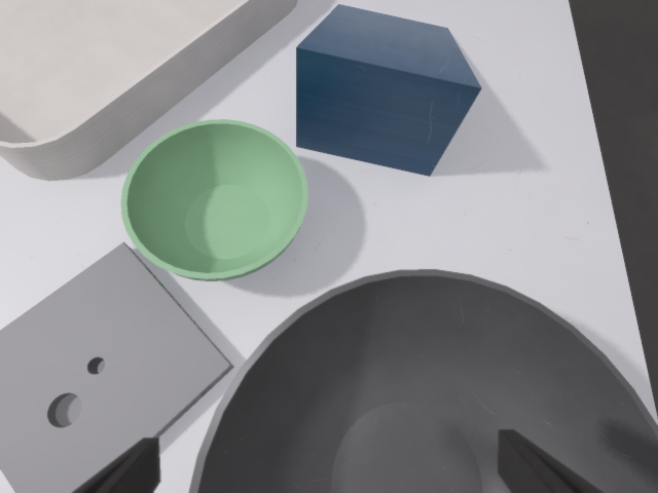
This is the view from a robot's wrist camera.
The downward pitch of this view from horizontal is 67°.
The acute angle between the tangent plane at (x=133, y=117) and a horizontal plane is 90°.
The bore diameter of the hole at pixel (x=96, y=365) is 8 mm.
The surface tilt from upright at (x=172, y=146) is 11°.
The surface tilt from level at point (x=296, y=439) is 36°.
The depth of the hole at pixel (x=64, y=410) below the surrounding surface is 6 mm.
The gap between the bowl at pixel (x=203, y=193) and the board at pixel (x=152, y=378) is 13 mm.
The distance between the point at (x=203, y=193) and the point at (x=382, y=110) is 118 mm.
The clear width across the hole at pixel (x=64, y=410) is 15 mm.
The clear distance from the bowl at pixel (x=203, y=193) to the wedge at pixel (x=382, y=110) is 24 mm.
